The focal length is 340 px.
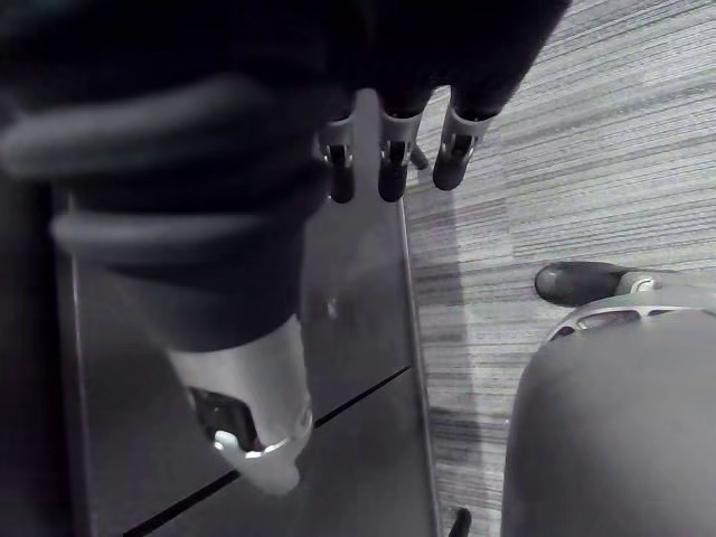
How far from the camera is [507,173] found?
0.60 metres

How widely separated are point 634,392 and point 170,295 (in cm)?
15.0

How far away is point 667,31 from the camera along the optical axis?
49.5cm

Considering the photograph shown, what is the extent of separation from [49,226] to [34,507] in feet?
0.34

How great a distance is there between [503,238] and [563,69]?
0.30 meters

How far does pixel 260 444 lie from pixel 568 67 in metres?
0.74

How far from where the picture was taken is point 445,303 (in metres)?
0.65

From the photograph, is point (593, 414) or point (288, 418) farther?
point (593, 414)

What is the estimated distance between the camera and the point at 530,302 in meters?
0.57

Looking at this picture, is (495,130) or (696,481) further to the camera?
(495,130)

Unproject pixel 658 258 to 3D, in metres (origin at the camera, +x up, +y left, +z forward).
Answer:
(0.032, -0.459, 0.491)

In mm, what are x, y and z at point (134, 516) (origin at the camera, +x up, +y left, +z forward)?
(-101, 92, 143)

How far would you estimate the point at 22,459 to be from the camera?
0.11 meters

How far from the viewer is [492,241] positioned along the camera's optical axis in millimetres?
611

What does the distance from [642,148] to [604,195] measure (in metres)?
0.08

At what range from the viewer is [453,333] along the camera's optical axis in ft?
2.10

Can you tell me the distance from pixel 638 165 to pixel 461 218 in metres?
0.27

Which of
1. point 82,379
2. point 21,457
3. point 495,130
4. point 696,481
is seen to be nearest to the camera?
point 696,481

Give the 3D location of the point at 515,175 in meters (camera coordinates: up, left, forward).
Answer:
(0.188, -0.297, 0.598)

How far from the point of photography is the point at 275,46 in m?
0.04

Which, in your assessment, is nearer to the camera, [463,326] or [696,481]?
[696,481]

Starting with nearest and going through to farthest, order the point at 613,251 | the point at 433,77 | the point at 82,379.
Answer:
1. the point at 433,77
2. the point at 82,379
3. the point at 613,251

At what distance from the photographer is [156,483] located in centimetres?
15.3
